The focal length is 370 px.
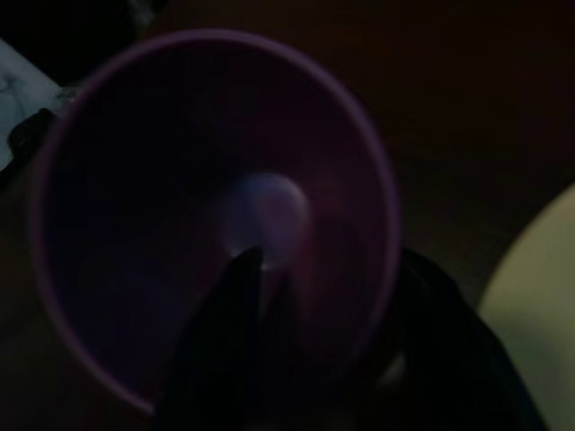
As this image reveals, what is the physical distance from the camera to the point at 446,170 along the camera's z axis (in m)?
0.153

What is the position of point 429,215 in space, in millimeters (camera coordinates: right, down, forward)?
(57, 2, 148)

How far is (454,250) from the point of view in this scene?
0.141 metres

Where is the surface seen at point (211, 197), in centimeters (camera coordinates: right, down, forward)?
(-3.0, -0.5, 14.1)

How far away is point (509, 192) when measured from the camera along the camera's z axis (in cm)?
14.3

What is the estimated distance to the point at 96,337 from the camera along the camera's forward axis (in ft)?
0.286

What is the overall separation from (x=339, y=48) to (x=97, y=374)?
184 millimetres

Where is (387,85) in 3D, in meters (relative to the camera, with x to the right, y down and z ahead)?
(0.048, -0.062, 0.178)

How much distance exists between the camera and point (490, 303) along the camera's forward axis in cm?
12.1

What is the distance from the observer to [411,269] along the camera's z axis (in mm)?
90

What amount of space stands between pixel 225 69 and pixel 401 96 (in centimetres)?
10.8

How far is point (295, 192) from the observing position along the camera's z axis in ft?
0.443

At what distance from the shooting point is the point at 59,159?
9.3 centimetres

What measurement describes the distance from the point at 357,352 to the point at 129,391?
51 mm

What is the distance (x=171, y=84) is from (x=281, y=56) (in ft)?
0.104

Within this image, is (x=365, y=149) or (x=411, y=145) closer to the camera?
(x=365, y=149)

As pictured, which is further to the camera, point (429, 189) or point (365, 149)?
point (429, 189)

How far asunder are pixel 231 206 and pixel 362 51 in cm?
11.3

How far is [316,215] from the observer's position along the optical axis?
0.130m

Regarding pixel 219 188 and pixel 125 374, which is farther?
pixel 219 188

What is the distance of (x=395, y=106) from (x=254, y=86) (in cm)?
9.7
